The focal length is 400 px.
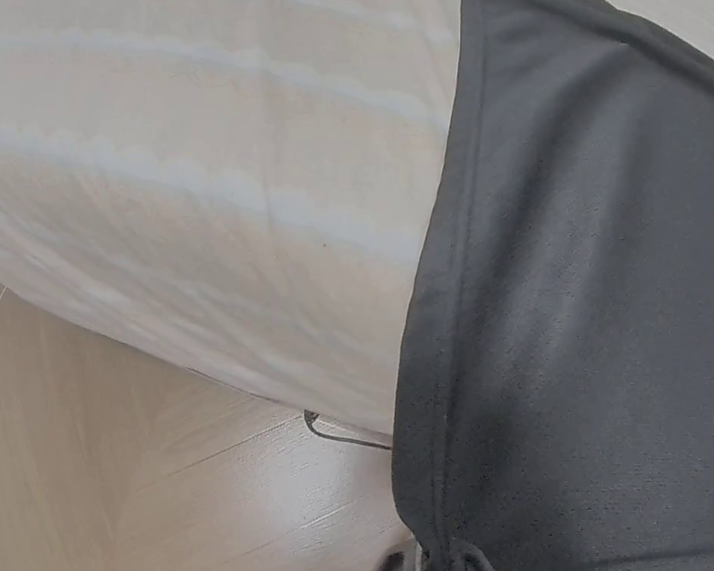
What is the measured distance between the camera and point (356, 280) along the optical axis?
0.182 metres

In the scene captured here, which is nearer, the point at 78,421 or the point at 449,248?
the point at 449,248

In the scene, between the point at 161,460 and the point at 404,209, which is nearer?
the point at 404,209

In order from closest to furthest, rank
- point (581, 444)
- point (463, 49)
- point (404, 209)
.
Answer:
point (581, 444) < point (404, 209) < point (463, 49)

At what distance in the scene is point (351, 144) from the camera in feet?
0.618

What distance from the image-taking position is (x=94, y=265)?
0.862ft

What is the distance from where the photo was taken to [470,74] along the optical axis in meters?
0.213

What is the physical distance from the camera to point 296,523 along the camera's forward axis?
472mm

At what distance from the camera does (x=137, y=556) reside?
44.3cm

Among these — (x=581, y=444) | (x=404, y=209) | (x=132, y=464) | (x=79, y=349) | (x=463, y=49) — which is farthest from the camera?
(x=79, y=349)

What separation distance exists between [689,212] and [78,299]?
495mm

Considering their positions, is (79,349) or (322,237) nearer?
(322,237)

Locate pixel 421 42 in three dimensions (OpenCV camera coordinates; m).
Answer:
(0.034, -0.150, 0.225)

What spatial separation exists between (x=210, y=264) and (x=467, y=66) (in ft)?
0.596

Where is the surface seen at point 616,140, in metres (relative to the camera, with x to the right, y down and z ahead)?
(0.154, -0.095, 0.205)

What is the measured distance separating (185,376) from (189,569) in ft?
0.871

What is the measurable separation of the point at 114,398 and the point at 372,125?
553mm

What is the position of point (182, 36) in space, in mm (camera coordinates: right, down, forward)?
(-108, -149, 217)

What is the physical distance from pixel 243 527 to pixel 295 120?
0.498 metres

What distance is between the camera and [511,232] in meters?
0.166

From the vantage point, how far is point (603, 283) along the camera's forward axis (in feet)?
0.528

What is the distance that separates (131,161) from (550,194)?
20.7cm

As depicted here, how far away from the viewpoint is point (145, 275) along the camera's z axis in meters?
0.242
